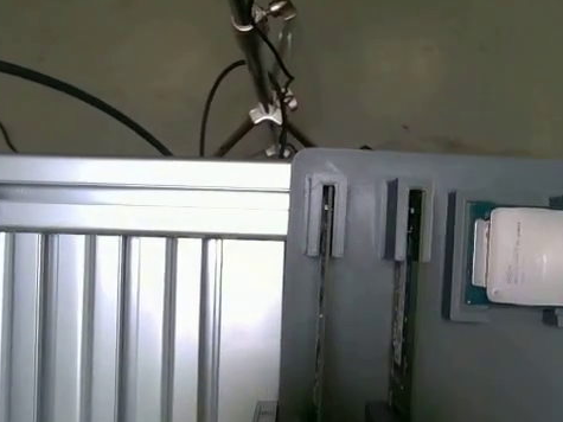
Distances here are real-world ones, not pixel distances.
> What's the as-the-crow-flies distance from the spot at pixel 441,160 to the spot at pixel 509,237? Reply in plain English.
Roughly 4.5 centimeters in a straight line.
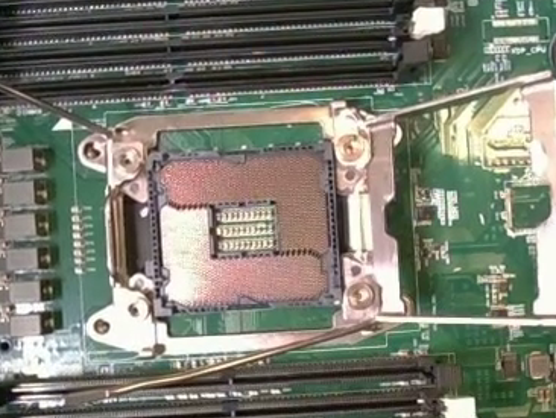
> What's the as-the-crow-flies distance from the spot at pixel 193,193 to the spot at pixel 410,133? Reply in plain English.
Roughly 7.2 centimeters in a straight line.
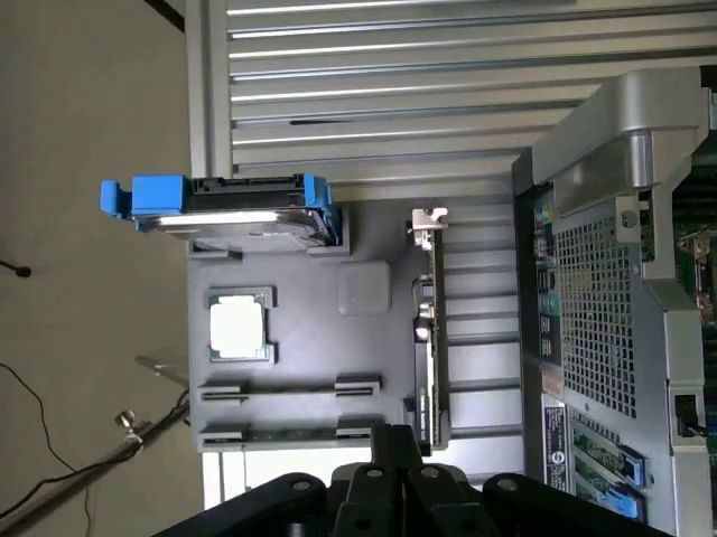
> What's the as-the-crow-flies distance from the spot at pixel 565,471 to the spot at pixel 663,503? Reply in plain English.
Roughly 15.0 centimeters in a straight line.
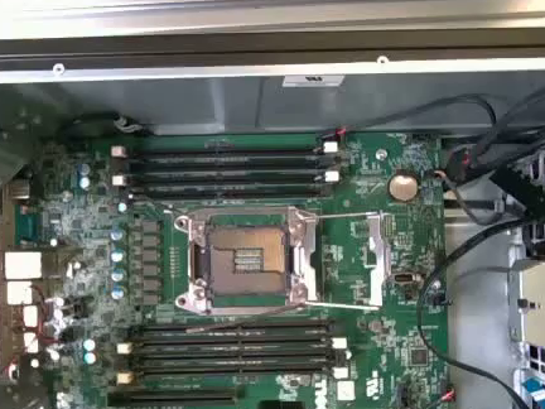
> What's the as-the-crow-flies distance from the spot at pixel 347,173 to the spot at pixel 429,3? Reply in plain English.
Roughly 14.8 centimeters in a straight line.
